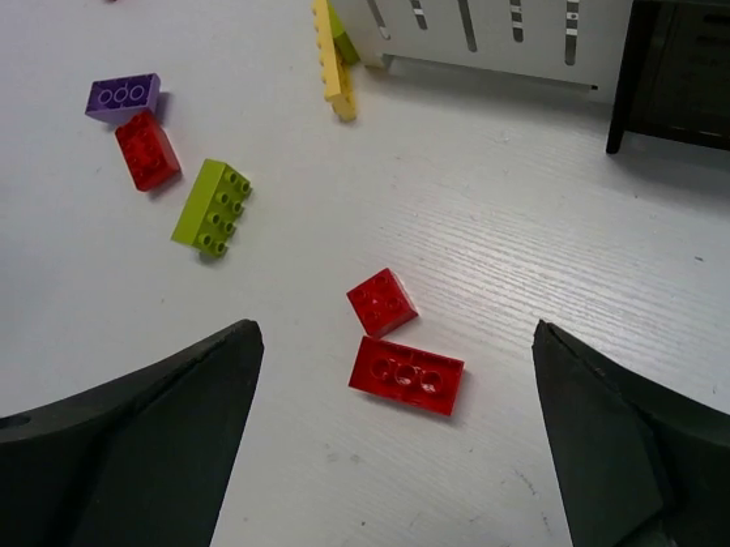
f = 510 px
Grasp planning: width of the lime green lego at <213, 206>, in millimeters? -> About 35 millimeters.
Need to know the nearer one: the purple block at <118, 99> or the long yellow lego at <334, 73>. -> Looks like the long yellow lego.
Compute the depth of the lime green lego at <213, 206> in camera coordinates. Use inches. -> Its depth is about 14.1 inches.
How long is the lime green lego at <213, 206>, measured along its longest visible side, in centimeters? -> Looks like 6.1 centimeters.
